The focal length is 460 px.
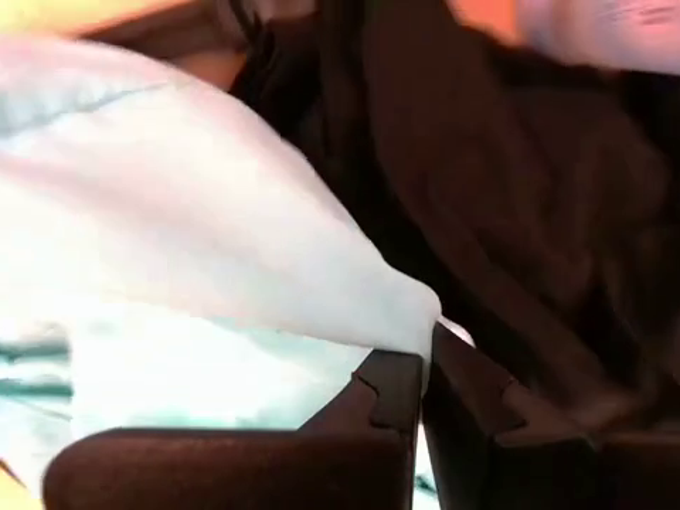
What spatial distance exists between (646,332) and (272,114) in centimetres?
21.9

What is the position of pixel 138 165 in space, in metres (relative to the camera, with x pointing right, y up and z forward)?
(-0.057, 0.026, 0.135)

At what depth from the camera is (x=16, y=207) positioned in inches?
5.28

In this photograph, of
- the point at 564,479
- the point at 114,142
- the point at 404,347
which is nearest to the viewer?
the point at 564,479

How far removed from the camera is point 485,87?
19.2 centimetres

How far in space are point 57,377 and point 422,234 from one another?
0.585ft

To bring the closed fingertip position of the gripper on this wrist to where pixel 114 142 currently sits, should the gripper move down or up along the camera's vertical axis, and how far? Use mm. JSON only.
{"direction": "up", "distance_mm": 53}

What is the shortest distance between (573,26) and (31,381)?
30.2 cm

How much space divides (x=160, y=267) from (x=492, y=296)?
137 mm

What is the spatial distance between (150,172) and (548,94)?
182mm

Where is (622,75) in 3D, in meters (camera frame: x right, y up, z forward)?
(0.142, 0.090, 0.219)

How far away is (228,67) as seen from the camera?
8.59 inches

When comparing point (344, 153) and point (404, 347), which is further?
point (344, 153)

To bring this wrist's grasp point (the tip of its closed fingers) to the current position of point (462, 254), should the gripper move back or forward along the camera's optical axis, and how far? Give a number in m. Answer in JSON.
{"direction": "forward", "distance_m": 0.090}

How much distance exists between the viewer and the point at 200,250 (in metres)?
0.127

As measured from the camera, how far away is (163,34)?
0.695 ft

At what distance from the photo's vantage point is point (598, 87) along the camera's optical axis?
21.5cm

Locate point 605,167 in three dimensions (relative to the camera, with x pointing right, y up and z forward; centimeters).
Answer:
(12.7, 4.2, 21.0)

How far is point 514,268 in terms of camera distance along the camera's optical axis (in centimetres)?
20.4

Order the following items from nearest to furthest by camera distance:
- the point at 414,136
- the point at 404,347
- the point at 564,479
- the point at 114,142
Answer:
the point at 564,479
the point at 404,347
the point at 114,142
the point at 414,136

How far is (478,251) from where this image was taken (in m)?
0.201

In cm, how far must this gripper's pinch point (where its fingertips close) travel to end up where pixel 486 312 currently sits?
10.3

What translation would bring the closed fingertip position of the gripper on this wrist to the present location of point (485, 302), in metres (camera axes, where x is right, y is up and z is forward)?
(0.046, -0.001, 0.090)

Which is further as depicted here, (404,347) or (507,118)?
(507,118)

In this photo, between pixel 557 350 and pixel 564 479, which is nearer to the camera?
pixel 564 479

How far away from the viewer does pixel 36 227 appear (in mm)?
133

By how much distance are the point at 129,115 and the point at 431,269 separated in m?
0.129
